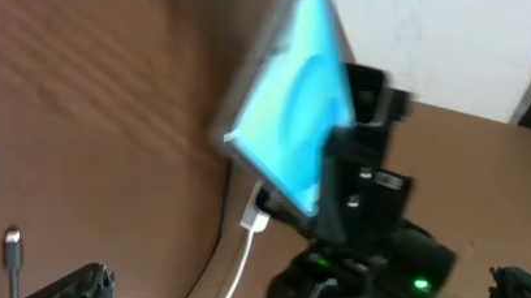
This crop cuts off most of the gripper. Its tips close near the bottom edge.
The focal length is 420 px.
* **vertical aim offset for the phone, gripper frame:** 1.4 centimeters up
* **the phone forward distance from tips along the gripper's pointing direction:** 7.6 centimeters
